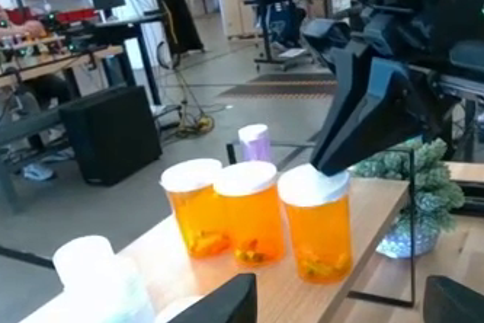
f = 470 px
How far should the jaws open to grab the orange medicine bottle at pixel <189, 178> (centimetres)?
3.6
Range to the white cap at pixel <308, 189> (centimetres)?
29.5
Based on this photo, what's the distance between the white cap at pixel <308, 189> and the orange medicine bottle at pixel <189, 178> (centimetres)?
9.8
